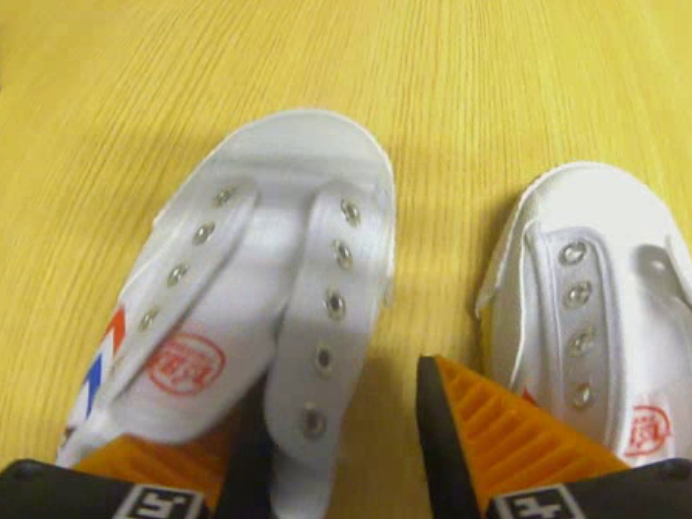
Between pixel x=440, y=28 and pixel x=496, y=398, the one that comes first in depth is pixel x=496, y=398.
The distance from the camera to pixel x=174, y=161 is 232 millimetres.
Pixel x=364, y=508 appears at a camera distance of 167 millimetres.
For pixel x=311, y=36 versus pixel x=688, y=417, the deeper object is pixel x=311, y=36.
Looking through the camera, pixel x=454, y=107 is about 243 millimetres away.
